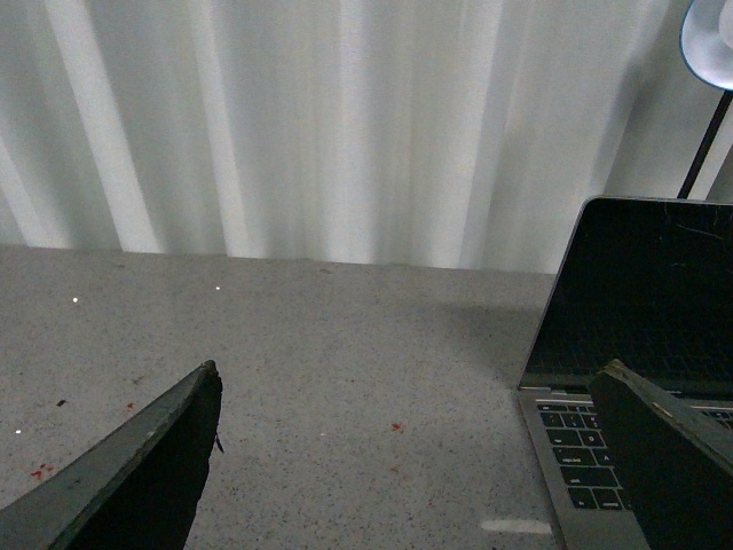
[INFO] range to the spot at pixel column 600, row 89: 509 millimeters
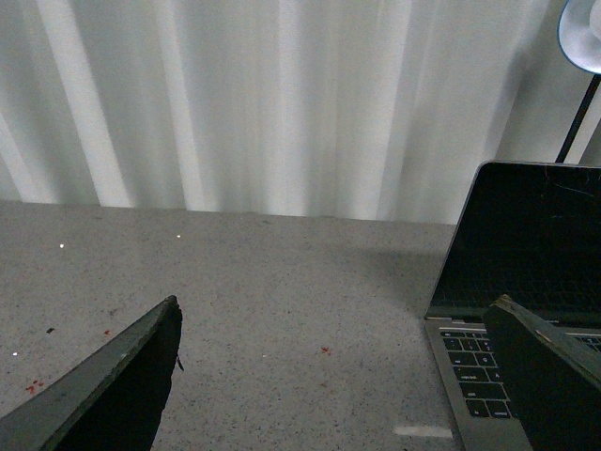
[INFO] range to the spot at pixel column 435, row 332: 419 millimeters
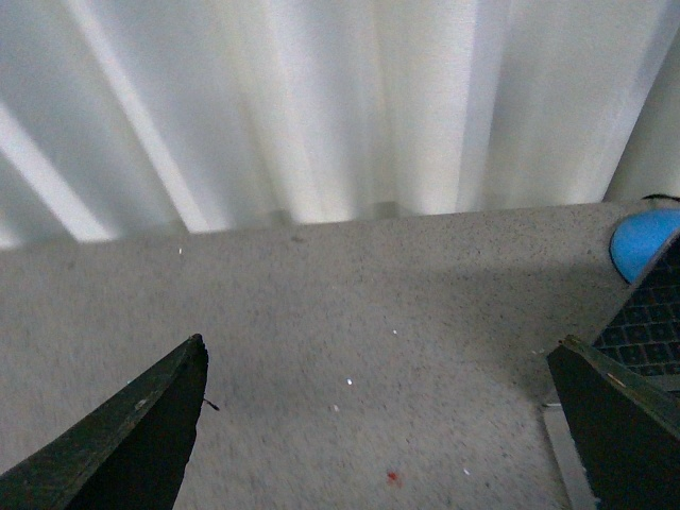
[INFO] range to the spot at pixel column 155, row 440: 76 millimeters
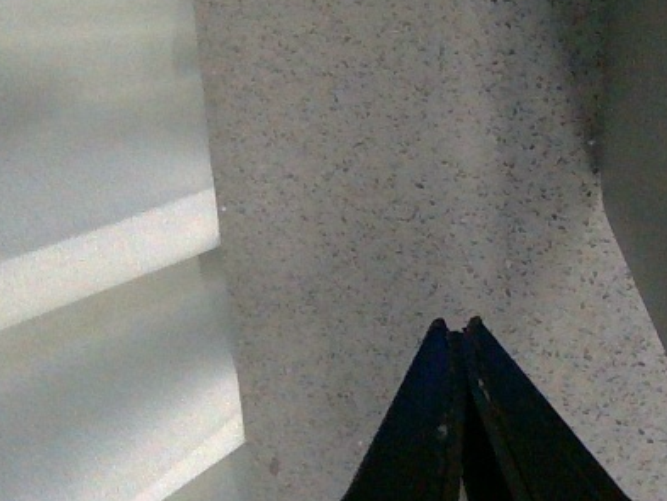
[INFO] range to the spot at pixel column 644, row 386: 262 millimeters
